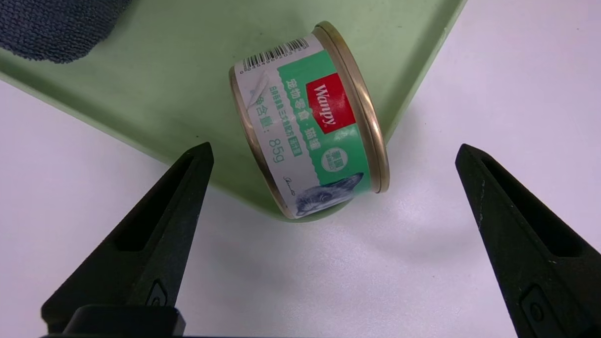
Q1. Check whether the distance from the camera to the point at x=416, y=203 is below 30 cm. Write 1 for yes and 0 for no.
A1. 1

